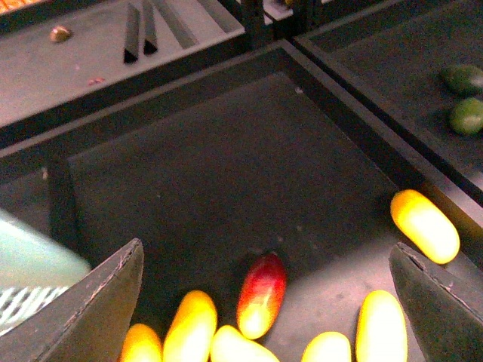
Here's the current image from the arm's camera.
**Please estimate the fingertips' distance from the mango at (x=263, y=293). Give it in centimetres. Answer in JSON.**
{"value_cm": 33.2}

